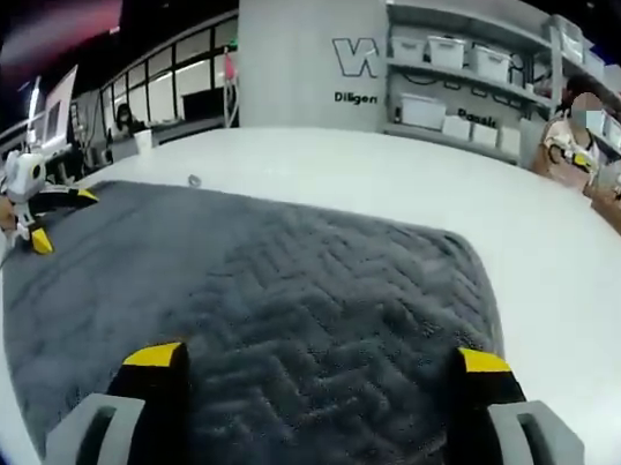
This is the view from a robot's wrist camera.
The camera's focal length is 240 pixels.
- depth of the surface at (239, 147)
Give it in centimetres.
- 59.9 cm
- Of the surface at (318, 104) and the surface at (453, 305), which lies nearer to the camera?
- the surface at (453, 305)
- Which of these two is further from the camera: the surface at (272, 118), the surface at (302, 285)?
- the surface at (272, 118)
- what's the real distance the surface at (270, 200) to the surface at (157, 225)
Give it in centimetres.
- 13.0 cm
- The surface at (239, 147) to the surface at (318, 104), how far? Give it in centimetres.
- 221.2 cm
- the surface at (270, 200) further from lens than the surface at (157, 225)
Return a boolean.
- true
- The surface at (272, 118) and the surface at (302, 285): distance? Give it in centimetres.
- 289.2 cm
